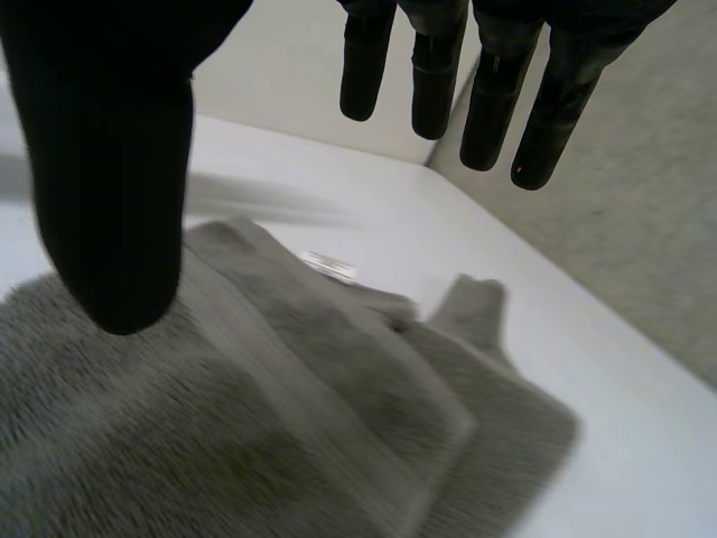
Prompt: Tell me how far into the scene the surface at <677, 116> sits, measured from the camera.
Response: 57.1cm.

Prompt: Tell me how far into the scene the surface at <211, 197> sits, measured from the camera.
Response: 43.1cm.

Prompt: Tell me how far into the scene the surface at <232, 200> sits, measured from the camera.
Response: 44.4cm.

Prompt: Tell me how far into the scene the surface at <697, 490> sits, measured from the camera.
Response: 34.8cm.

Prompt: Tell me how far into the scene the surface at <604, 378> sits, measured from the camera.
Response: 44.3cm.

